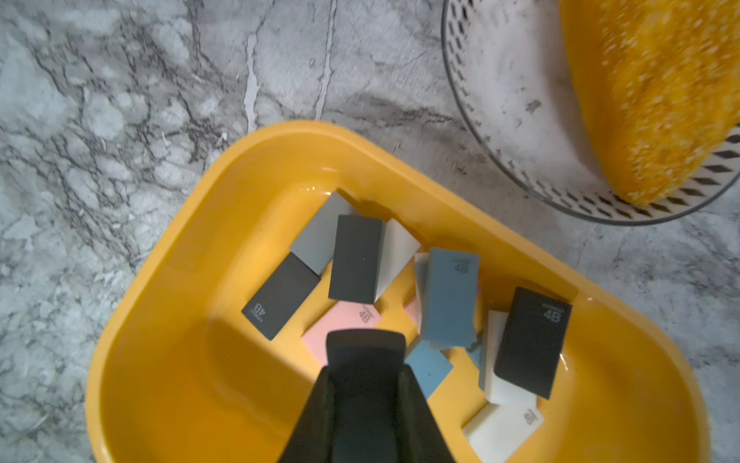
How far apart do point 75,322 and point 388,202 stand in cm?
20.8

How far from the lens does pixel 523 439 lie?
173mm

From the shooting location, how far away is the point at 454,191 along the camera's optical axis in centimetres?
20.0

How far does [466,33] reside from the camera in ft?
0.630

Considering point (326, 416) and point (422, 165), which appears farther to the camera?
point (422, 165)

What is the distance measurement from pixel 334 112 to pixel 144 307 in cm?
15.4

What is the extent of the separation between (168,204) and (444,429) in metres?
0.224

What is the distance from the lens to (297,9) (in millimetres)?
209

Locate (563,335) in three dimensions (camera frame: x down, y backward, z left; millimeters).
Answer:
(48, -144, -97)

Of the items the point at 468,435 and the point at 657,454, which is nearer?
the point at 657,454

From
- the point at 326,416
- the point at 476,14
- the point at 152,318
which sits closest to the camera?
the point at 326,416

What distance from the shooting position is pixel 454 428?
0.588ft

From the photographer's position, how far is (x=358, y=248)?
16.0 cm

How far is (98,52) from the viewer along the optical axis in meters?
0.197

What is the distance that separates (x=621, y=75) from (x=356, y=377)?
18.8 centimetres

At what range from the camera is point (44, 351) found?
0.174m

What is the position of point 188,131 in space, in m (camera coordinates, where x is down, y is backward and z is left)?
(-0.065, -0.194, 0.127)

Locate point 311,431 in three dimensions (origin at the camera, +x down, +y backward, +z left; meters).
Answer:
(0.044, -0.068, 0.014)

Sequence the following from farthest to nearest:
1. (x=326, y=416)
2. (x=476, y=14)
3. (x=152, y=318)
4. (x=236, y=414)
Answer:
(x=476, y=14), (x=236, y=414), (x=152, y=318), (x=326, y=416)

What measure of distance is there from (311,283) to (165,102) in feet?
0.521

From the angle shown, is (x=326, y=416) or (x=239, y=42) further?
(x=239, y=42)

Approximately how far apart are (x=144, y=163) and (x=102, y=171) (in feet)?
0.090

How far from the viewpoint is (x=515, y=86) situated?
20.2 centimetres
